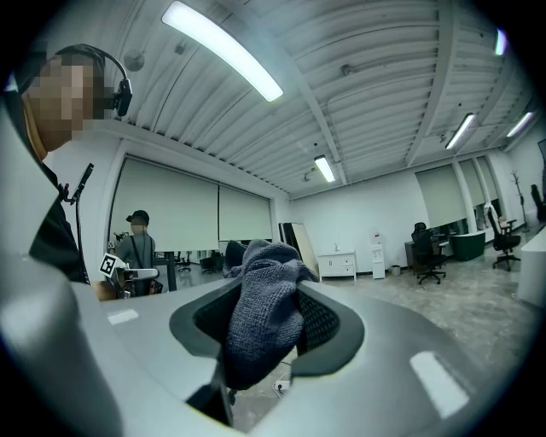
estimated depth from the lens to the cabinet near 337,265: 3.21 m
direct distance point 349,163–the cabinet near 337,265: 2.75 m
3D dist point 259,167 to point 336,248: 3.26 m
